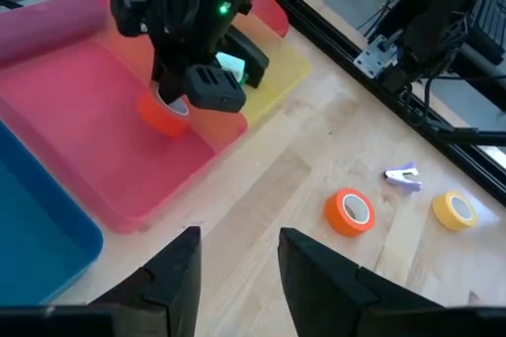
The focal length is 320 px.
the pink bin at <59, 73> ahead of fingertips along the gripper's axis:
31 centimeters.
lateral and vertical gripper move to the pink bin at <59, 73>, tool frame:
Left by 19 centimeters / up by 5 centimeters.
